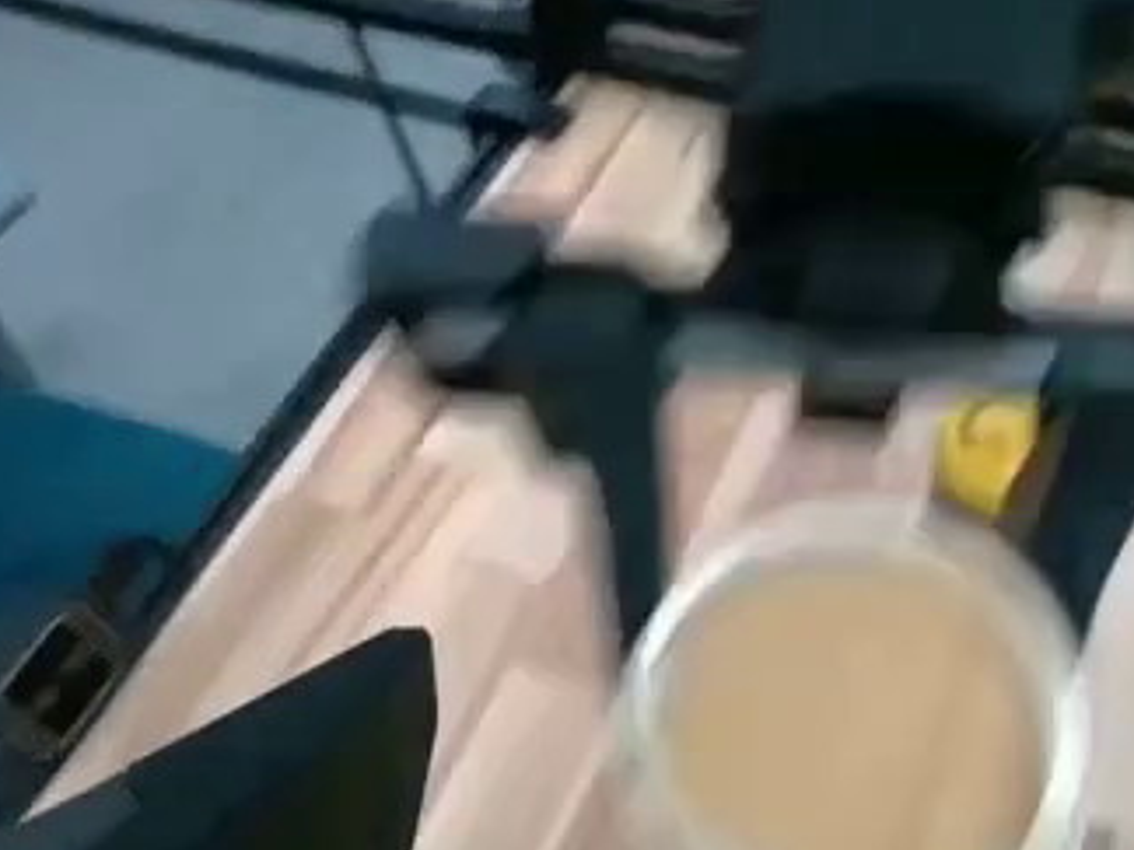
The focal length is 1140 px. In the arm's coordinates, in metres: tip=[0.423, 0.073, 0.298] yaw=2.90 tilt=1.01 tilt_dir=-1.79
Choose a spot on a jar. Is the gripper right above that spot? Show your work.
Jar: pixel (862, 715)
Spot straight below the gripper: (803, 832)
Gap right in the picture ≈ 0.009 m
Gap up in the picture ≈ 0.015 m
Picture right, in the arm's axes = (cos(yaw), sin(yaw)) = (cos(2.90), sin(2.90)) = (-0.971, 0.239)
Picture up, in the arm's axes = (-sin(yaw), cos(yaw)) = (-0.239, -0.971)
Move = gap right × picture right + gap up × picture up = 0.009 × (-0.971, 0.239) + 0.015 × (-0.239, -0.971) = (-0.012, -0.012) m
New position = tip + move = (0.423, 0.073) + (-0.012, -0.012) = (0.411, 0.061) m
Length of the move = √((-0.012)² + (-0.012)²) = 0.017 m
Lined up (within 0.02 m)? 0.017 < 0.02, so yes
